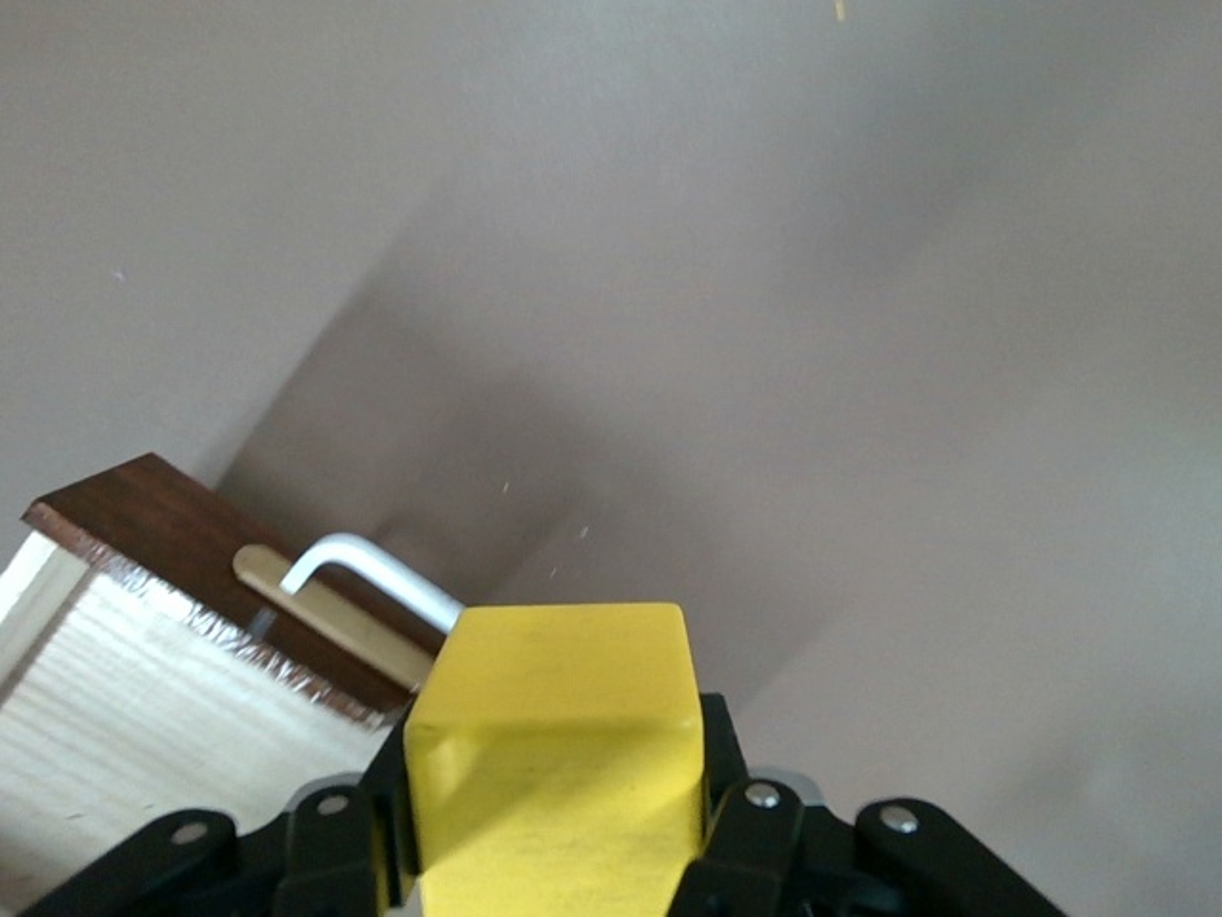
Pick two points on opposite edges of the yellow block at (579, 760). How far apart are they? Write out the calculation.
Real span ≈ 5.0 cm
Edges: (407, 760), (701, 760)
Apparent span = 701 - 407 = 294 px
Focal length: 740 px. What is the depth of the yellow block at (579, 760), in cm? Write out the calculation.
Depth = focal length × real span / apparent span = 740 × 5.0 / 294 = 12.6 cm
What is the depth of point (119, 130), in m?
0.374
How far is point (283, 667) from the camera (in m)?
0.265
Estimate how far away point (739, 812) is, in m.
0.111
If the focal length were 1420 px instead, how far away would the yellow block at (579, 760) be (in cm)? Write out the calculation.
Depth = focal length × real span / apparent span = 1420 × 5.0 / 294 = 24.1 cm
